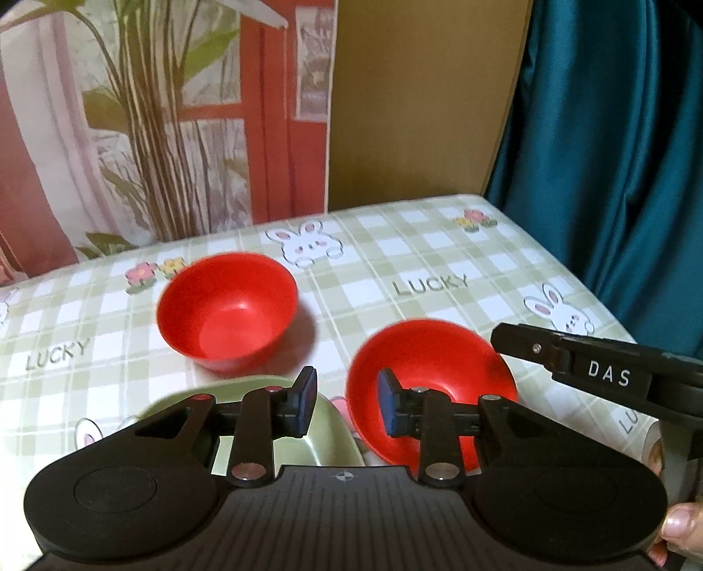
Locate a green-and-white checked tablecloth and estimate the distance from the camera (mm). (x=396, y=246), 361 millimetres
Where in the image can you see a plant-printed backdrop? (x=154, y=119)
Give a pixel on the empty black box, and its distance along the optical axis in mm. not in the image
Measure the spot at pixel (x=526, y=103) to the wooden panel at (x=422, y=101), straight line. around 187 millimetres
